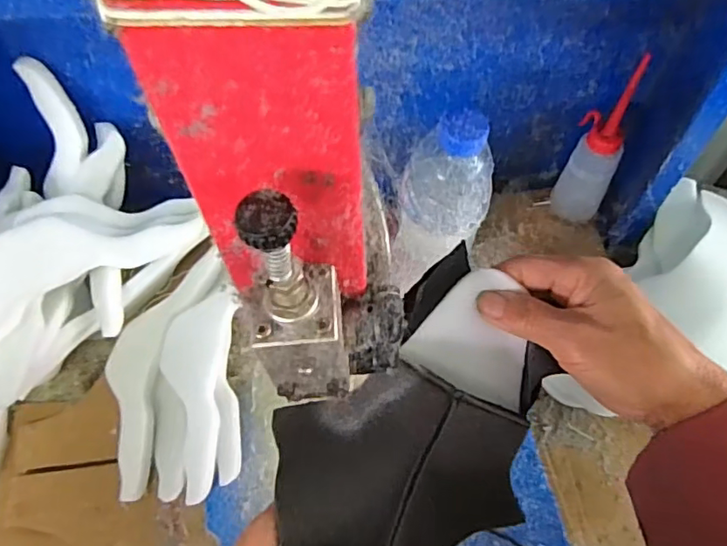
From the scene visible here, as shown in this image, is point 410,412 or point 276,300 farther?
point 410,412

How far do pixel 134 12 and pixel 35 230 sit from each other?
0.406m

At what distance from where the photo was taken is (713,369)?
0.281 metres

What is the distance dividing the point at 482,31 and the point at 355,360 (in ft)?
1.154

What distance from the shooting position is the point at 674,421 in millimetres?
291

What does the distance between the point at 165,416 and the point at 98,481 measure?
0.083 m

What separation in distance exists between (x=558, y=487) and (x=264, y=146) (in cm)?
43.1

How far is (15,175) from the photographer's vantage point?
1.749 feet

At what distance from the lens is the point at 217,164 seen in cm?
18.1

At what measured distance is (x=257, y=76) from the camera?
15.4 centimetres

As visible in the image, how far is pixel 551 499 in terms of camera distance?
1.552 ft

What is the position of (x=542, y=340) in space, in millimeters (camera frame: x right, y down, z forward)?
(101, 38, 312)

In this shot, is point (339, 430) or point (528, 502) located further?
point (528, 502)

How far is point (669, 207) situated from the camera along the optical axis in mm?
579

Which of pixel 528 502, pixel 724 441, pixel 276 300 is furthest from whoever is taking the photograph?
pixel 528 502

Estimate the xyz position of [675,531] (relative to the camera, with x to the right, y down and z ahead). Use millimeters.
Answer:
(171, 142, 295)

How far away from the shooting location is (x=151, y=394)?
1.649 ft

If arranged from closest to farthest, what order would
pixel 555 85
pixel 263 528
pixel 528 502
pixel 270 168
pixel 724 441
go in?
pixel 270 168 → pixel 724 441 → pixel 263 528 → pixel 528 502 → pixel 555 85

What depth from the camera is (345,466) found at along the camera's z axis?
1.045 feet

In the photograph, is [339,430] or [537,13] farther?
[537,13]

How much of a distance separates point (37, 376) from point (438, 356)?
0.359 metres

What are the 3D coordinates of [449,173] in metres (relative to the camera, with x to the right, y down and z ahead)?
(0.074, -0.084, 0.489)

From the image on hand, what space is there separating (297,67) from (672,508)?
0.298 meters
